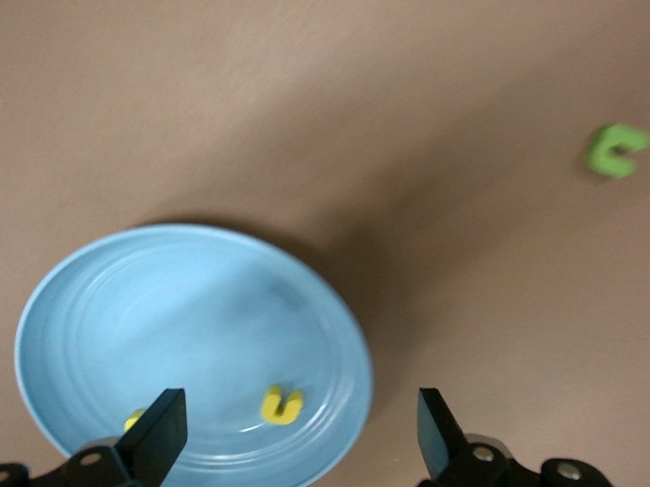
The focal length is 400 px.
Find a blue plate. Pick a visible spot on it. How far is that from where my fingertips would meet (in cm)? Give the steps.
Where the fingertips would meet: pixel (303, 396), depth ≈ 16.4 cm
Blue plate: pixel (183, 304), depth ≈ 22.5 cm
Forward = object depth - fingertip depth = 22.5 - 16.4 = 6.1 cm
Right of the fingertips ≈ -7.3 cm
Down from the fingertips ≈ -2.9 cm
Distance = √(forward² + right² + down²) = √(6.1² + (-7.3)² + (-2.9)²) = 9.9 cm
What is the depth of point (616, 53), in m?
0.191
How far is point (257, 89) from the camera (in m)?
0.191
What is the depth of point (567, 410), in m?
0.269
